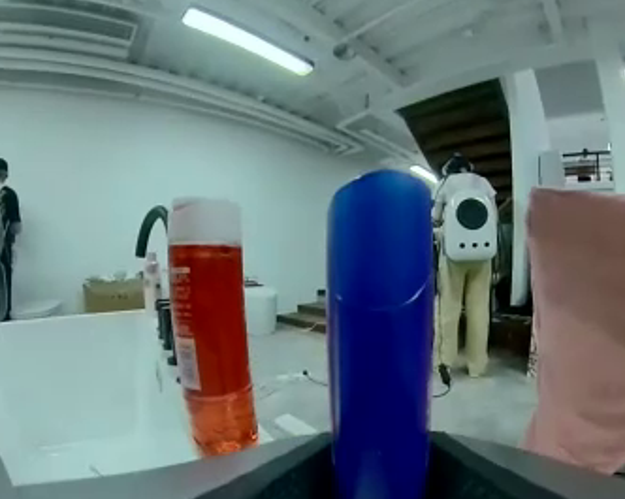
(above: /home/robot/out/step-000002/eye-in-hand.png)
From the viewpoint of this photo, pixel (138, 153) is 2.89 metres away.
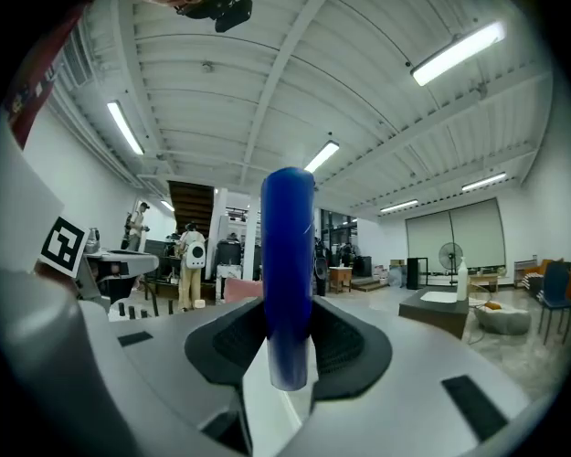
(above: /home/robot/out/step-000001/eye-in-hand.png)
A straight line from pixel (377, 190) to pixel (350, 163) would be 1.47 metres long.
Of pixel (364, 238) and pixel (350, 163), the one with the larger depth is pixel (364, 238).
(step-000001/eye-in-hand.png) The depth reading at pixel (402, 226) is 4.03 metres.
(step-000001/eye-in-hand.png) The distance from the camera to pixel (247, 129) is 1.79 metres.
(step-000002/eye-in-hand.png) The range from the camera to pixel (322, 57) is 2.75 metres.
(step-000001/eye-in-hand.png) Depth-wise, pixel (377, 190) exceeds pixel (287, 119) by 1.59 metres.
